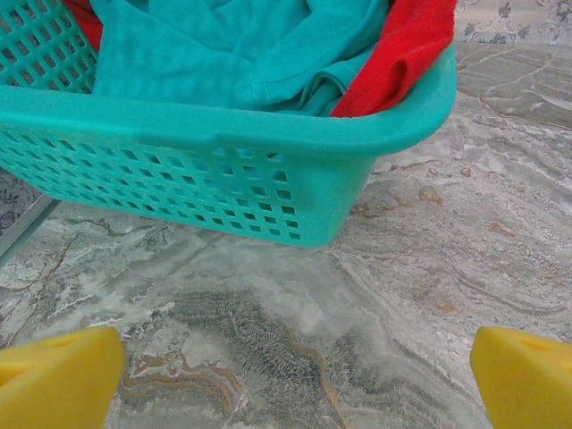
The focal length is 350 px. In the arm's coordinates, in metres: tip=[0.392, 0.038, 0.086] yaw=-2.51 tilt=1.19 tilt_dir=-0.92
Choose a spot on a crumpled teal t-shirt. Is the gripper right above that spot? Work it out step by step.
Crumpled teal t-shirt: at (223, 49)
Where the gripper would land: (302, 413)
Error right in the image: about -0.048 m
Error up in the image: about 0.199 m
Image right, in the arm's axes = (cos(yaw), sin(yaw)) = (cos(-2.51), sin(-2.51)) = (-0.807, -0.590)
Image up, in the arm's axes = (-sin(yaw), cos(yaw)) = (0.590, -0.807)
Move = error right * image right + error up * image up = -0.048 * (-0.807, -0.590) + 0.199 * (0.590, -0.807) = (0.156, -0.132) m
New position = tip + move = (0.392, 0.038) + (0.156, -0.132) = (0.548, -0.094) m
Distance to move = sqrt(0.156^2 + (-0.132)^2) = 0.204 m
Lined up (within 0.02 m)? 0.204 >= 0.02, so no
